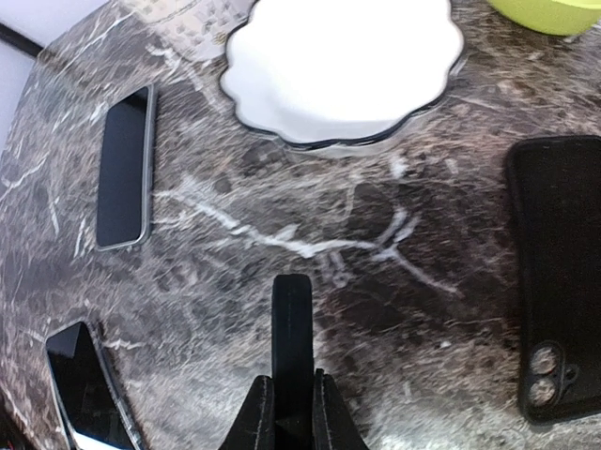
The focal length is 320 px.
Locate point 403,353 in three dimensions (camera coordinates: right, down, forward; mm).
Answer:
(59, 67, 154)

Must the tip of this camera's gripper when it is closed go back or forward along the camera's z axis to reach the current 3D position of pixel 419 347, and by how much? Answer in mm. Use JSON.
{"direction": "forward", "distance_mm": 57}

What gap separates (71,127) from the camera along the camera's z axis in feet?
1.061

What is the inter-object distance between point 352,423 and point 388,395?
105mm

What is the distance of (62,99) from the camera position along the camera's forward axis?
357 mm

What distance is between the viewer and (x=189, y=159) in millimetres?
230

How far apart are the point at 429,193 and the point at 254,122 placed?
10.1cm

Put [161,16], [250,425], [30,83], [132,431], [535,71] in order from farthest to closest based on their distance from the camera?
[30,83] > [132,431] > [161,16] > [535,71] > [250,425]

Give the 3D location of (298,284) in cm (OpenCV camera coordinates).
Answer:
(0.2, 1.7, 9.5)

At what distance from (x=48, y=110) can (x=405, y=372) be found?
55.1 centimetres

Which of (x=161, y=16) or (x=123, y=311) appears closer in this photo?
(x=161, y=16)

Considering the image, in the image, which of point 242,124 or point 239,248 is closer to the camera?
point 242,124

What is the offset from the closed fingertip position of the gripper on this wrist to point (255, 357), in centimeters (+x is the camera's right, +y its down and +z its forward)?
(-2.2, 2.8, 9.0)

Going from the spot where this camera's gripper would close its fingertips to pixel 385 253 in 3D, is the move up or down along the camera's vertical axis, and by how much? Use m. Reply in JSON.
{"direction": "up", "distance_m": 0.037}

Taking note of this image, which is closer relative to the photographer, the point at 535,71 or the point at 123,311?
the point at 535,71

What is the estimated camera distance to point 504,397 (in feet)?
0.418

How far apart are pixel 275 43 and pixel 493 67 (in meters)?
0.144

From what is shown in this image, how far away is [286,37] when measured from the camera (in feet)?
0.643

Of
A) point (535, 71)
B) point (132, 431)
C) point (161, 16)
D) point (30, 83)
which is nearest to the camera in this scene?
point (535, 71)

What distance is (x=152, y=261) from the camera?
228 mm

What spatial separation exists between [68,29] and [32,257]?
44.4cm

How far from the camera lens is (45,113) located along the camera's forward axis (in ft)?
1.237

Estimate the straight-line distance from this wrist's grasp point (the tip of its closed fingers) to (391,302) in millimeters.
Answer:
85

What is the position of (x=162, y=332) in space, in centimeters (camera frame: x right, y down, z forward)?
(-9.4, 7.8, 21.4)

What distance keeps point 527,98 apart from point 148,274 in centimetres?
28.6

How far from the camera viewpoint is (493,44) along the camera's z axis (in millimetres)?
158

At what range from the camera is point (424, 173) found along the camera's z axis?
165mm
